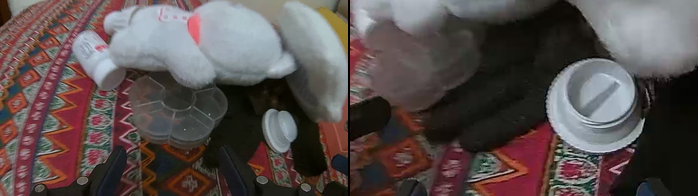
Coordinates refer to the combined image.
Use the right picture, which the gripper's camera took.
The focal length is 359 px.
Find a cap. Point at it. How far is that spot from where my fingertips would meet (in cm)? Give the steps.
Where the fingertips would meet: at (534, 191), depth ≈ 12.9 cm
Cap: at (594, 106), depth ≈ 22.1 cm
Ahead = object depth - fingertip depth = 22.1 - 12.9 = 9.2 cm
Right of the fingertips ≈ 3.8 cm
Down from the fingertips ≈ -2.8 cm
Distance = √(ahead² + right² + down²) = √(9.2² + 3.8² + (-2.8)²) = 10.3 cm
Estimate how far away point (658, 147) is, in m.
0.192
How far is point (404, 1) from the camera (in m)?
0.264
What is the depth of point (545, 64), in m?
0.259
